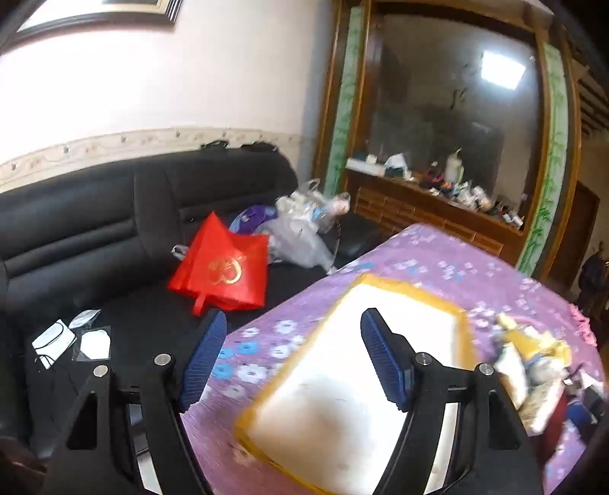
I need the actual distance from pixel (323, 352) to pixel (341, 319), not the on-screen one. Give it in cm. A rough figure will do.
6 centimetres.
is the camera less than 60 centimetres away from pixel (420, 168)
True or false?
False.
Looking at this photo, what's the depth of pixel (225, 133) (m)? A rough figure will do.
1.14 metres.
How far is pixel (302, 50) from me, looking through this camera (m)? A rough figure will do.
1.13 metres.
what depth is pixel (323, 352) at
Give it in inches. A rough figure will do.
9 inches.
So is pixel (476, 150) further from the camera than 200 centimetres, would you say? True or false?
False.
